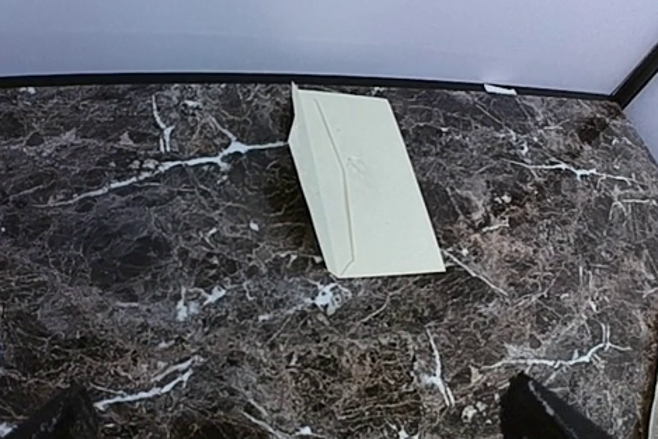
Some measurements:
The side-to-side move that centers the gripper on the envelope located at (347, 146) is 54 mm to the right.
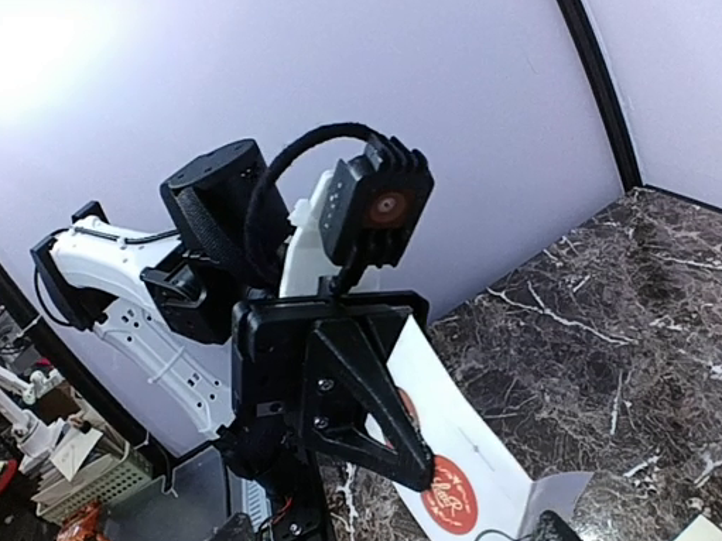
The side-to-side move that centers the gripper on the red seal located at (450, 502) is 21 mm to the right.
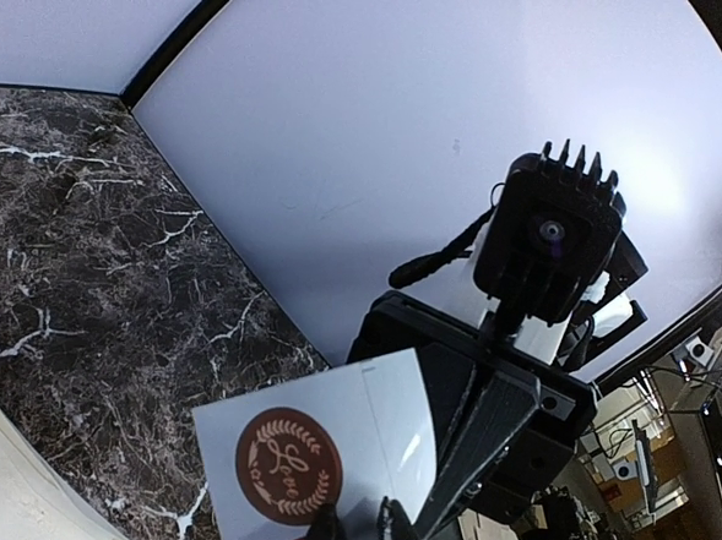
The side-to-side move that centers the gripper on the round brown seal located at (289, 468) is 17 mm to the left.
